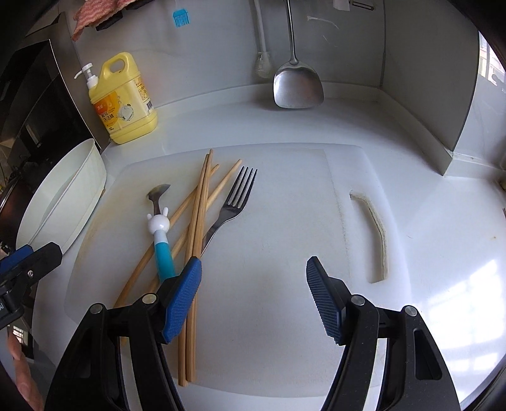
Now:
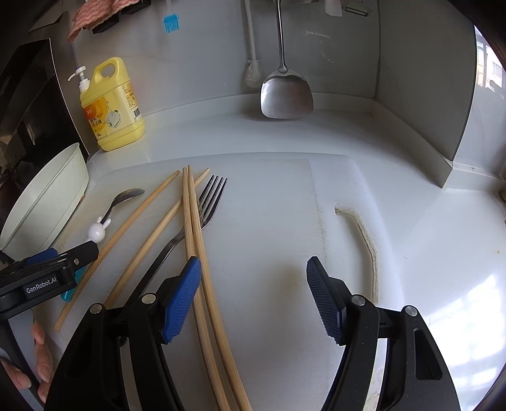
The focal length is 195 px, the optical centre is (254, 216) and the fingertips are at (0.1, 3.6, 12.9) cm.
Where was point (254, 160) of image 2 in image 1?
[275, 150]
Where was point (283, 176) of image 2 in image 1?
[303, 165]
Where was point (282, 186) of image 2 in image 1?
[304, 174]
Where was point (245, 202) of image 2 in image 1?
[273, 190]
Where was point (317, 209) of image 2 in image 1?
[334, 194]
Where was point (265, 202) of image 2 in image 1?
[291, 189]
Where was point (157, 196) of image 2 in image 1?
[188, 187]
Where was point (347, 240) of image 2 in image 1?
[361, 221]
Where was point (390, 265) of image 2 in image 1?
[397, 246]
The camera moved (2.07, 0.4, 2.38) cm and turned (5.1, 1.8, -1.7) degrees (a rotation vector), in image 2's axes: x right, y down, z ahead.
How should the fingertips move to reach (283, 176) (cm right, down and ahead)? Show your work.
Same point in image 1: (303, 165)
Lens distortion: too large to triangulate
Depth by eye ≈ 19.4 cm
Right of the camera = (x - centre x) × depth / focal length = (283 - 254) × 19.4 / 195 = 2.9 cm
Down from the camera = (y - centre y) × depth / focal length = (176 - 216) × 19.4 / 195 = -4.0 cm
Offset = (right, down, depth) - fingertips = (2.9, -4.0, 19.4) - (0.1, 3.6, 12.9) = (2.8, -7.6, 6.5) cm
Between the fingers? no
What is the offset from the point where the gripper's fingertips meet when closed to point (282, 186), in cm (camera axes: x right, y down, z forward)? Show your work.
Same point in image 1: (304, 174)
Lens distortion: too large to triangulate
Depth by eye ≈ 18.5 cm
Right of the camera = (x - centre x) × depth / focal length = (282 - 254) × 18.5 / 195 = 2.7 cm
Down from the camera = (y - centre y) × depth / focal length = (186 - 216) × 18.5 / 195 = -2.8 cm
Offset = (right, down, depth) - fingertips = (2.7, -2.8, 18.5) - (0.1, 3.6, 12.9) = (2.6, -6.4, 5.6) cm
Between the fingers? no
